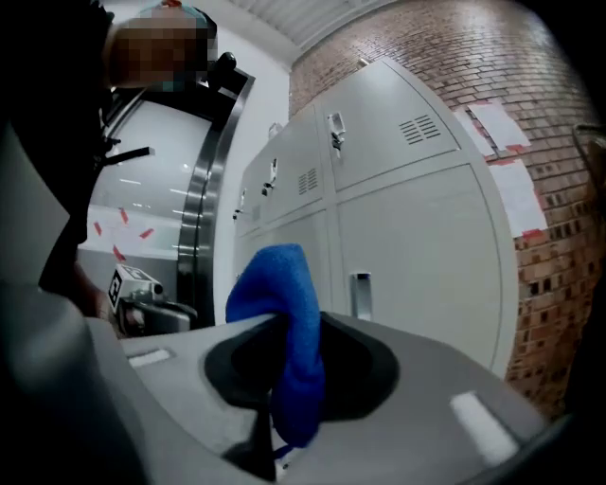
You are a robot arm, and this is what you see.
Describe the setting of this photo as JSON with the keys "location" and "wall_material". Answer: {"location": "indoors, by a row of lockers", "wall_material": "brick"}
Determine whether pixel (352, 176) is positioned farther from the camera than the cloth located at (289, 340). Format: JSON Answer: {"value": true}
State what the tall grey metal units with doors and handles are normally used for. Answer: Storing belongings
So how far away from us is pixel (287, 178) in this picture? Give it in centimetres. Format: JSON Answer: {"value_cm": 45.9}
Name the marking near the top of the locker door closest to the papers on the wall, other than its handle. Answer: Horizontal vent slots
